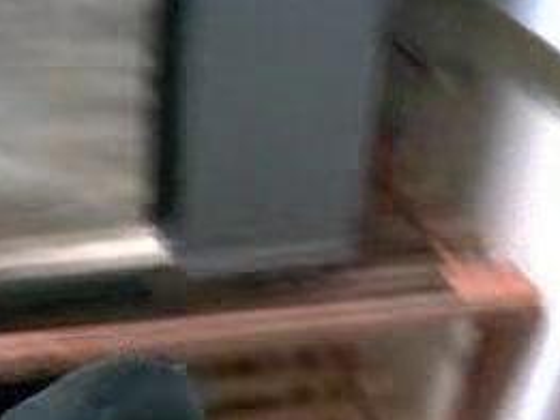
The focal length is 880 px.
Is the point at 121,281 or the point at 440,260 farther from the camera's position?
the point at 440,260

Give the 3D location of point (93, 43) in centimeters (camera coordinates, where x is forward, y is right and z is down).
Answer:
(35.3, -7.0, -6.2)

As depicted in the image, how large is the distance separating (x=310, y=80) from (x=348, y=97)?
2.1 cm

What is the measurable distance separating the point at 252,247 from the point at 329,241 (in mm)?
41

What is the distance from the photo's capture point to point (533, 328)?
49.3 centimetres

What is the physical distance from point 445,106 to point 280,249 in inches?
7.53

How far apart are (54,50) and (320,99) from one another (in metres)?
0.110

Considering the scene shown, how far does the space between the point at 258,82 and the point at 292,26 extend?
0.027m

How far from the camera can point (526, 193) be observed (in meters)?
0.487

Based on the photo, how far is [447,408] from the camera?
57.2 cm

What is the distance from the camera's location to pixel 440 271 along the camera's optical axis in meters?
0.504

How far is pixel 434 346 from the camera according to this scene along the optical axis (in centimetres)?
56.9

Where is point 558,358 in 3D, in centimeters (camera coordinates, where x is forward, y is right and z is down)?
(47.7, 15.9, 8.4)

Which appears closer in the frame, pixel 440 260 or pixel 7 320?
pixel 7 320

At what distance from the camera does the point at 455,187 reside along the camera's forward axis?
0.551 metres

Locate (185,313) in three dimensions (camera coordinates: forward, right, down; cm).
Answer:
(43.9, -4.6, 5.2)

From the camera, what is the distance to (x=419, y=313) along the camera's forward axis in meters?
0.479

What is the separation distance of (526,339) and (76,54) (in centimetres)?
29.7

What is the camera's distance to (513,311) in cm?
48.9

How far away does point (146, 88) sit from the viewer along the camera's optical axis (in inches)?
14.39
